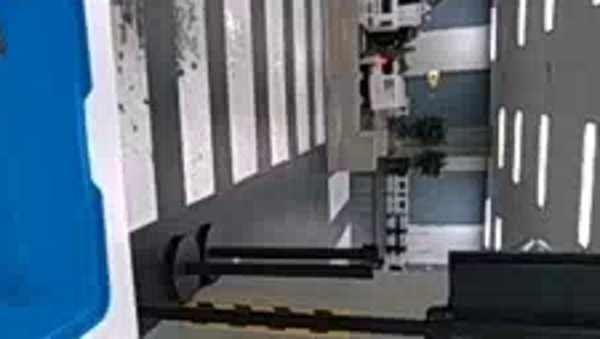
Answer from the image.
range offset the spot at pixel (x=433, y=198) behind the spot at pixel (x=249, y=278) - 10.10 meters
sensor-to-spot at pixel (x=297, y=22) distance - 5.36 meters
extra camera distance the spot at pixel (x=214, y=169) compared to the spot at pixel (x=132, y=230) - 0.94 meters
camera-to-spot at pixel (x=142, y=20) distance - 2.38 meters
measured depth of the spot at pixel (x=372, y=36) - 10.40 meters
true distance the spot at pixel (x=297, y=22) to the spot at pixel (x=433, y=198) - 8.53 meters
